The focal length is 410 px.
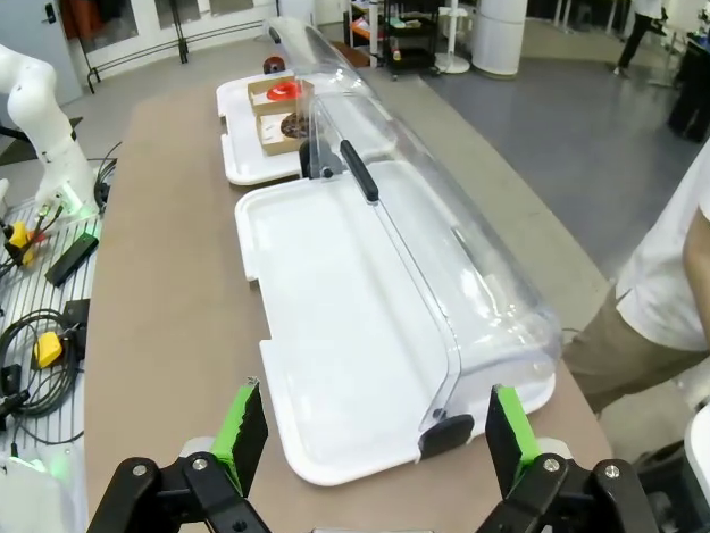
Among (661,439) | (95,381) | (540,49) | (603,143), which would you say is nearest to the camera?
(95,381)

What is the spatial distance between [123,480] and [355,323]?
1.386 ft

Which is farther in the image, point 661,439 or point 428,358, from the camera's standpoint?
point 661,439

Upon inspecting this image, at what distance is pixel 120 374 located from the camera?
0.46m

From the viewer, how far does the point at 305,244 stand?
58.7cm

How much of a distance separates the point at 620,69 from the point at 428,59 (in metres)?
2.43

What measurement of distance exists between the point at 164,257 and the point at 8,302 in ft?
1.79

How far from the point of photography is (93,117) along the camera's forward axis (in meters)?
2.91

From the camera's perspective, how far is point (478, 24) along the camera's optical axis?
113.63 inches

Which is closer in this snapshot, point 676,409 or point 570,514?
point 570,514

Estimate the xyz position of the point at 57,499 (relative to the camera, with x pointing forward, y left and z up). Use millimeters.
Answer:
(425, 447, -345)

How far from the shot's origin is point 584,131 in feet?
8.24

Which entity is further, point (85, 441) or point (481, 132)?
point (481, 132)

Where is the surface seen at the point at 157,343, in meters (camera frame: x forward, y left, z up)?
(0.489, 0.258, -0.100)

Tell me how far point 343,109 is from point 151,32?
4243 millimetres

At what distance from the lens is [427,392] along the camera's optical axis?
433mm

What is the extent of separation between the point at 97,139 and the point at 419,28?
2631 millimetres

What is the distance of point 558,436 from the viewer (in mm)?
396

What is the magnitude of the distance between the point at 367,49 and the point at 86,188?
3010 mm

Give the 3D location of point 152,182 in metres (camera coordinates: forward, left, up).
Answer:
(0.721, 0.391, 0.164)

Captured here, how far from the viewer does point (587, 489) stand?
7.9cm

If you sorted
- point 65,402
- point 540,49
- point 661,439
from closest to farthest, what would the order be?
1. point 65,402
2. point 661,439
3. point 540,49

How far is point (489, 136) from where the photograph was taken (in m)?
2.41
